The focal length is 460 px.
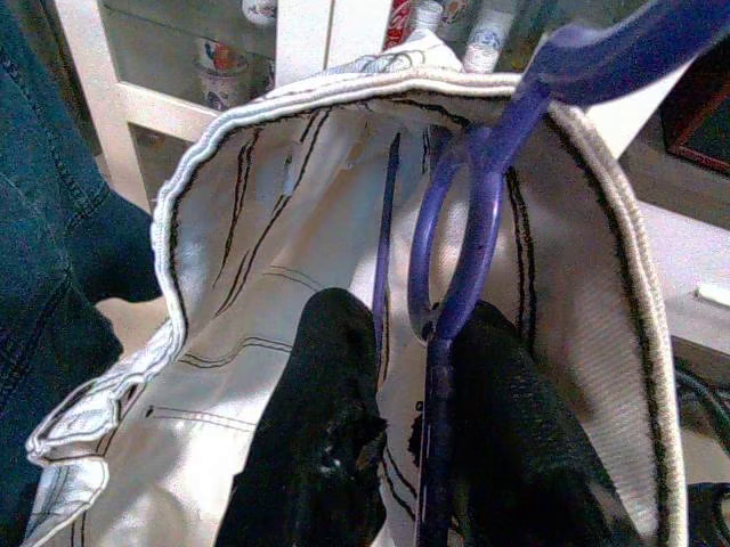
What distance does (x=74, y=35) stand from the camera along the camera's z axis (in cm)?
59.9

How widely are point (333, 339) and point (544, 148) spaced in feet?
0.143

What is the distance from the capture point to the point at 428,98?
7.1 cm

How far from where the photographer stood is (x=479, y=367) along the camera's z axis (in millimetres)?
70

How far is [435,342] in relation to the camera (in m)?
0.080

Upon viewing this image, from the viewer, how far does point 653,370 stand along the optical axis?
6.8 cm

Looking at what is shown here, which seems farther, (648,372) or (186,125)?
(186,125)

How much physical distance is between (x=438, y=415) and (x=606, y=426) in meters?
0.028

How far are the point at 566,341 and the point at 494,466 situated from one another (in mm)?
31

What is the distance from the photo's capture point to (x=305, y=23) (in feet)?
1.578

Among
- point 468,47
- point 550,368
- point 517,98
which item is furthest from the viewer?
point 468,47

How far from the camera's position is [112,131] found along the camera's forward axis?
2.334 feet

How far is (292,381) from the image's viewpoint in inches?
2.75

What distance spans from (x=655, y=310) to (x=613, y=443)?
0.023 metres

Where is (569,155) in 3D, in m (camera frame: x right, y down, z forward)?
(0.029, -0.016, 0.064)

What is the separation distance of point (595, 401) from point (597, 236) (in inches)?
1.09

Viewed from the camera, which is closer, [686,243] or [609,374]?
[609,374]

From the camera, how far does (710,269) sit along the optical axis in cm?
61.7

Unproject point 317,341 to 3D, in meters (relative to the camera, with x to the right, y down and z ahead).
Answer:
(-0.008, 0.012, 0.075)

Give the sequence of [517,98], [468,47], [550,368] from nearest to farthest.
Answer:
[517,98], [550,368], [468,47]

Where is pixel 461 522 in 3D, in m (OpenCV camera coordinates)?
(0.014, 0.037, 0.066)

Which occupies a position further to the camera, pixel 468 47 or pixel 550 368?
pixel 468 47
